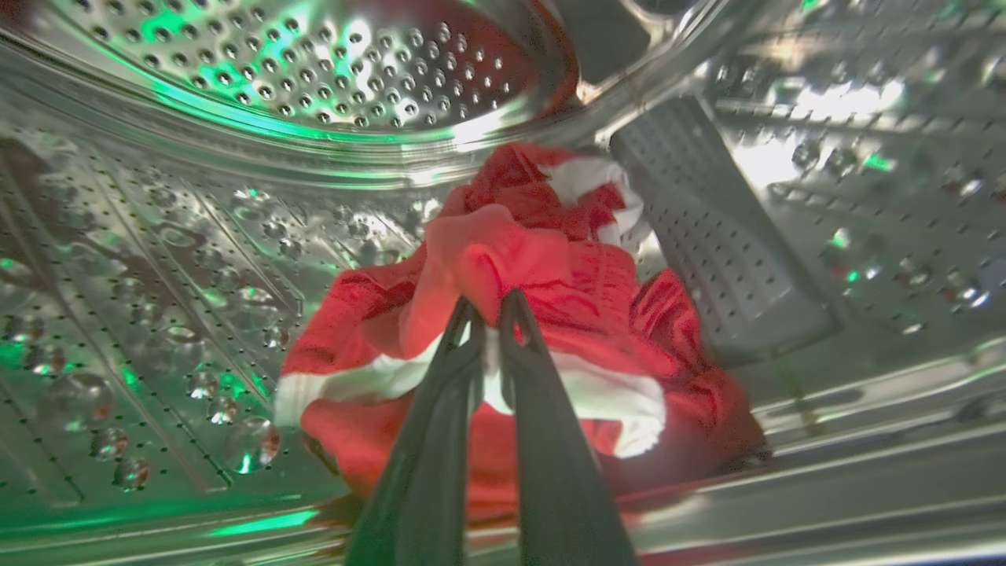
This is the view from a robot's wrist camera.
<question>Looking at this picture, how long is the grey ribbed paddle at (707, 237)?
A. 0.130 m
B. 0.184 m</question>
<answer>B. 0.184 m</answer>
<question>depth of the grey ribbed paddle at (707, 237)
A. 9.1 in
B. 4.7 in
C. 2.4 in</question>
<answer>A. 9.1 in</answer>
